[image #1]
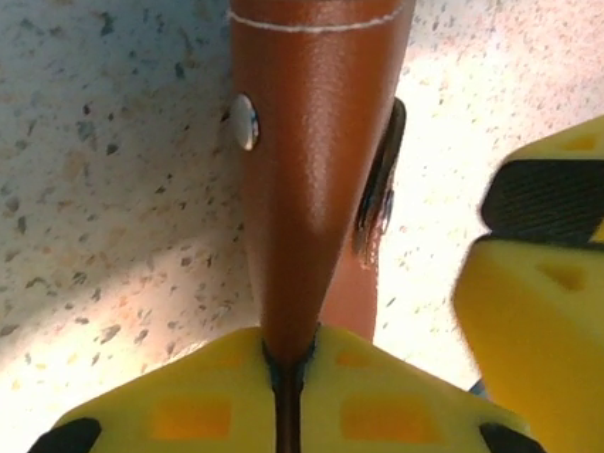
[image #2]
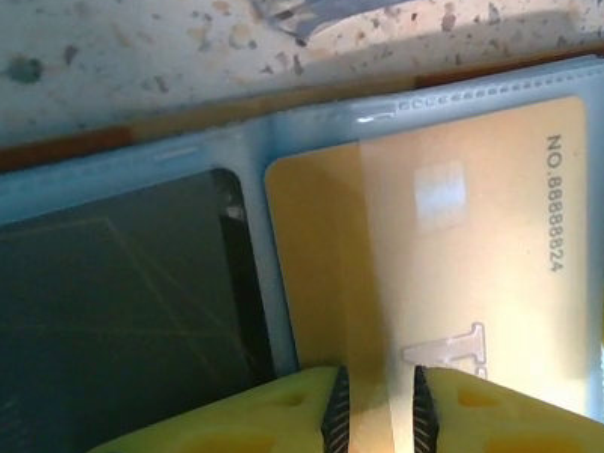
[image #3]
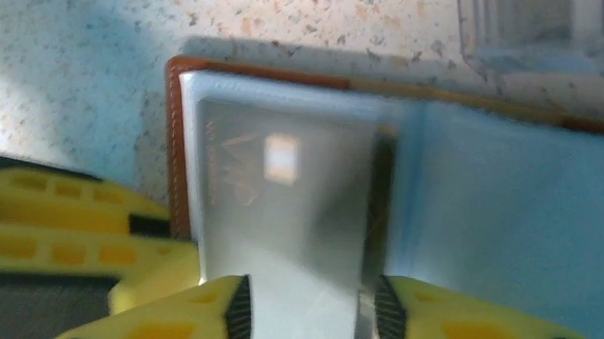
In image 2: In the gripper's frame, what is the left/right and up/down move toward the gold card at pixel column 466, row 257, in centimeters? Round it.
Right 1 centimeter / up 2 centimeters
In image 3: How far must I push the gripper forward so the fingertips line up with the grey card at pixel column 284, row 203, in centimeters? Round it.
2 centimeters
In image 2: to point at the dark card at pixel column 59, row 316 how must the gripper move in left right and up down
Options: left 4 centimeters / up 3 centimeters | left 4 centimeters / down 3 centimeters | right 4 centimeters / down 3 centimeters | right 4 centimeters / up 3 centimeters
left 4 centimeters / up 3 centimeters
